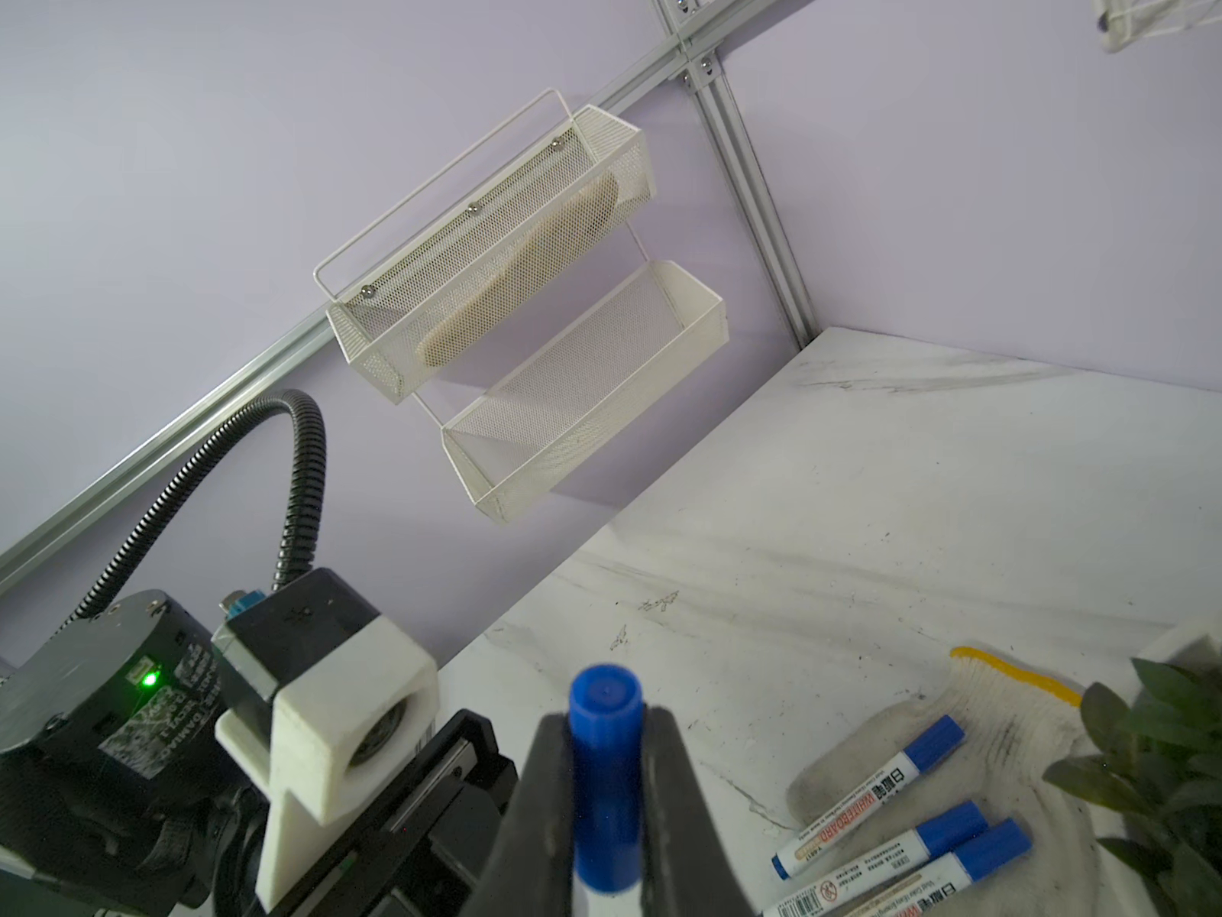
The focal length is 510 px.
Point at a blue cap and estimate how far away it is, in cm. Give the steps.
Position in the image: (1000, 845)
Edge pixels: (963, 867), (1022, 831)
Apparent span = sqrt((1022 - 963)**2 + (867 - 831)**2) = 69 px
Real span ~ 3.5 cm
Distance from the camera = focal length * real span / apparent span = 510 * 3.5 / 69 = 25.9 cm
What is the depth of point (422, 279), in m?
0.561
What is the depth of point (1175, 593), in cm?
30.7
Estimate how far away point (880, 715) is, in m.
0.346
